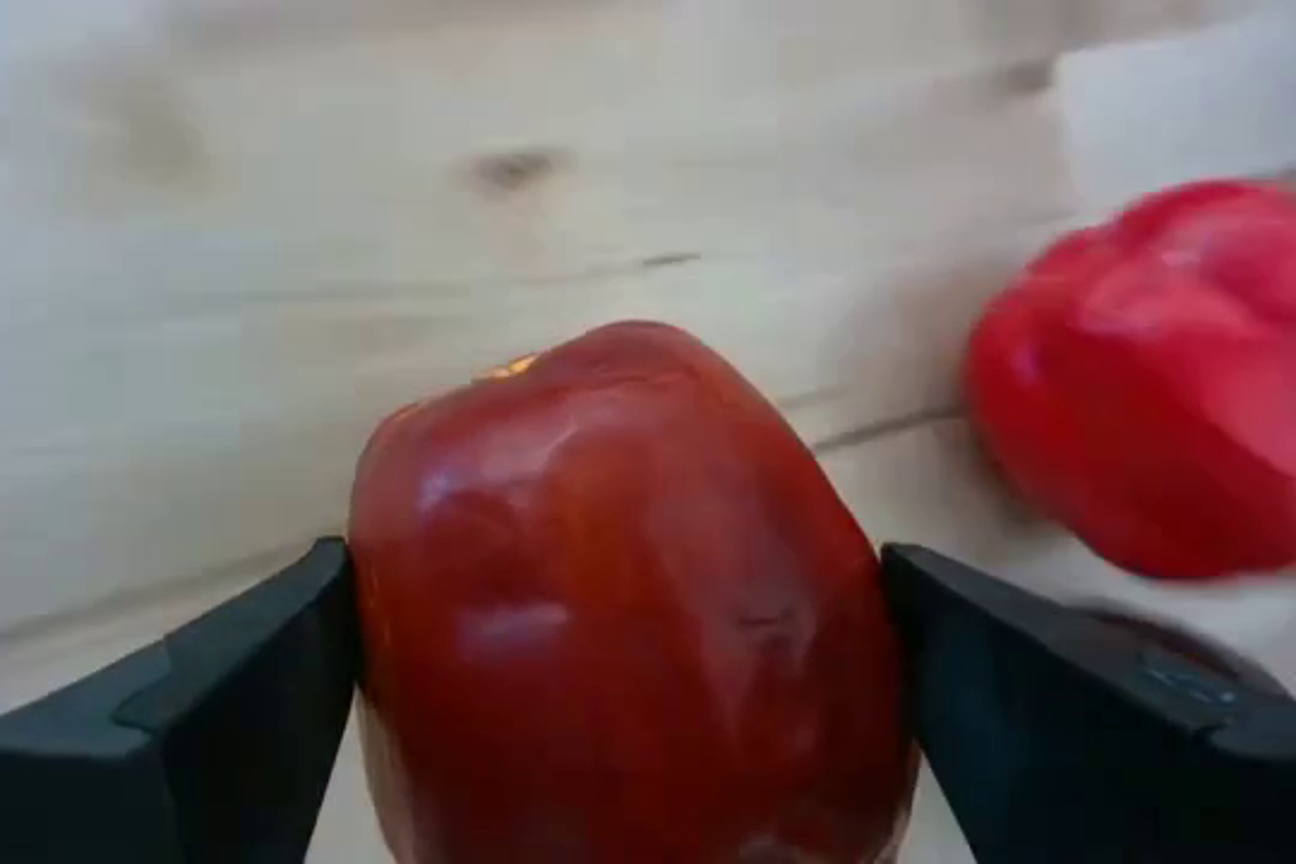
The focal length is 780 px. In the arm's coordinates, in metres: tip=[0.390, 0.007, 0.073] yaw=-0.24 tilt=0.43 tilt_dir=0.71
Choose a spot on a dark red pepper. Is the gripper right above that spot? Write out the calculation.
Dark red pepper: at (620, 603)
Going straight down, the gripper lands at: (625, 576)
Error right in the picture ~ -0.009 m
Error up in the picture ~ 0.001 m
Picture right, in the arm's axes = (cos(yaw), sin(yaw)) = (cos(-0.24), sin(-0.24)) = (0.971, -0.238)
Picture up, in the arm's axes = (-sin(yaw), cos(yaw)) = (0.238, 0.971)
Move = error right * picture right + error up * picture up = -0.009 * (0.971, -0.238) + 0.001 * (0.238, 0.971) = (-0.009, 0.003) m
New position = tip + move = (0.390, 0.007) + (-0.009, 0.003) = (0.381, 0.010) m
Length of the move = sqrt((-0.009)**2 + 0.003**2) = 0.009 m
Lined up (within 0.02 m)? 0.009 < 0.02, so yes
